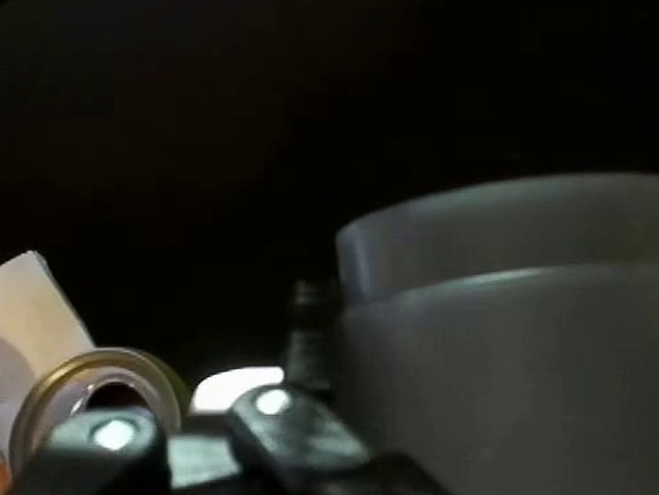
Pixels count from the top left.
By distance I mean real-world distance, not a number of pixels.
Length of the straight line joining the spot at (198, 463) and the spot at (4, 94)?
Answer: 451mm.
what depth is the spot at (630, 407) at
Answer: 130mm.
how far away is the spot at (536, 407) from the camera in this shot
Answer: 130mm.
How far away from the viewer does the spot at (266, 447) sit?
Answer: 113mm.
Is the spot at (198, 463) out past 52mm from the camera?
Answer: Yes.
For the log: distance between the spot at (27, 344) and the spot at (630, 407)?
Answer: 394mm.
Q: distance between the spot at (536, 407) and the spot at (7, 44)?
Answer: 474mm.
